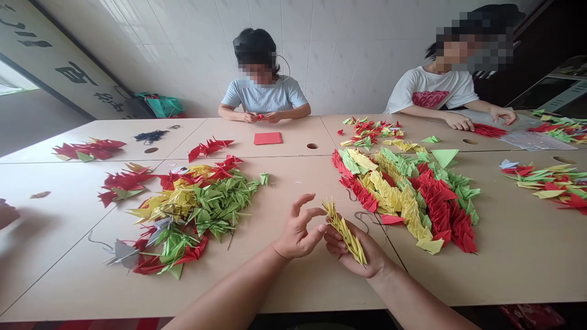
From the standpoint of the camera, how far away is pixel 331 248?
0.847ft

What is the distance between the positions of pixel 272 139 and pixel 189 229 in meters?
0.527

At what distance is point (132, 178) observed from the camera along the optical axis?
489 millimetres

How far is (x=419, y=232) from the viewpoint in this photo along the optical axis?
12.95 inches

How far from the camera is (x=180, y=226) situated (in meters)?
0.368

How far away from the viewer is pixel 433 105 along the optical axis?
0.969 metres

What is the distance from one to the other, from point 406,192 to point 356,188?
116 millimetres

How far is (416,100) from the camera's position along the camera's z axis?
0.936 m

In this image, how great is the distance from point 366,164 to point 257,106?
0.816 meters

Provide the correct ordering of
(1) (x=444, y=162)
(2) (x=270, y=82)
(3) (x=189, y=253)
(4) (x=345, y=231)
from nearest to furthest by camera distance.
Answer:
1. (4) (x=345, y=231)
2. (3) (x=189, y=253)
3. (1) (x=444, y=162)
4. (2) (x=270, y=82)

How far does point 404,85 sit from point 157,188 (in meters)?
1.417

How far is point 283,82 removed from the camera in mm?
850

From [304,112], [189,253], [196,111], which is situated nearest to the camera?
[189,253]

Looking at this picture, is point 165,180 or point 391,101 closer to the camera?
point 165,180

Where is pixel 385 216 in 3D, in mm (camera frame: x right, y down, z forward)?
(247, 172, 367)

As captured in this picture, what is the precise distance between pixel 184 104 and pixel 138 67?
0.584 m

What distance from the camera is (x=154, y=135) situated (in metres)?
0.741

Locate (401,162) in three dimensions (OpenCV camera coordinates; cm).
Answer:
(38.0, -1.6, 48.7)

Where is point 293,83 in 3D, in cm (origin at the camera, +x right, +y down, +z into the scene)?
(2.7, -64.6, 85.5)

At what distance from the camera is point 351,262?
0.802ft

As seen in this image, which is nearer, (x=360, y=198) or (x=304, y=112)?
(x=360, y=198)

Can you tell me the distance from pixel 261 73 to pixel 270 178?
0.706 meters

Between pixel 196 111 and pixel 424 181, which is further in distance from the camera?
pixel 196 111
